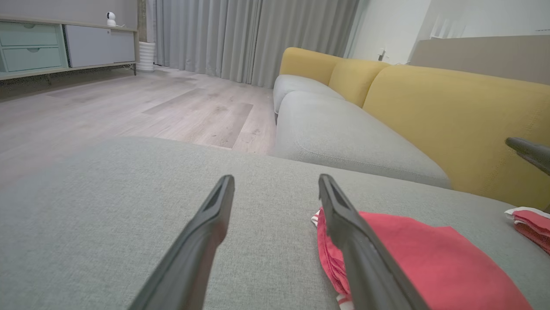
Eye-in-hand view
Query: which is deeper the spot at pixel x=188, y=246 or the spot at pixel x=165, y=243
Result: the spot at pixel x=165, y=243
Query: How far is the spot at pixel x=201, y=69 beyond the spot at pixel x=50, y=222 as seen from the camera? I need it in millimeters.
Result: around 3285 millimetres
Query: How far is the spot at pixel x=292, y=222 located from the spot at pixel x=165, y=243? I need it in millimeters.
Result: around 149 millimetres
